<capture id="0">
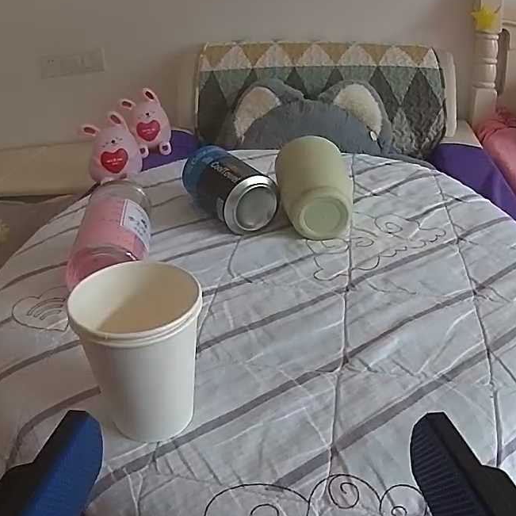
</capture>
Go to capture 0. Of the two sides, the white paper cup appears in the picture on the left.
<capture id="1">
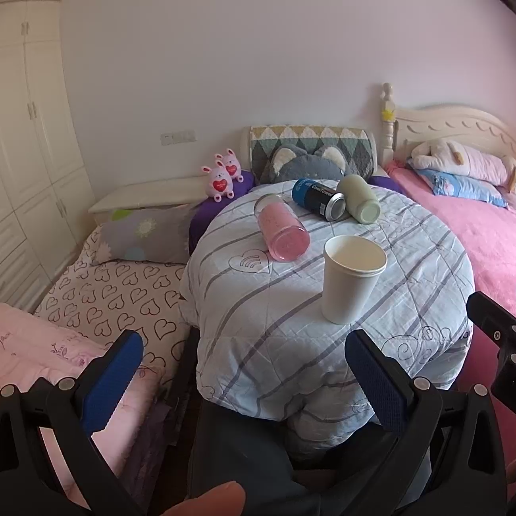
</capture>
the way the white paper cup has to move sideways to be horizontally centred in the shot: left.
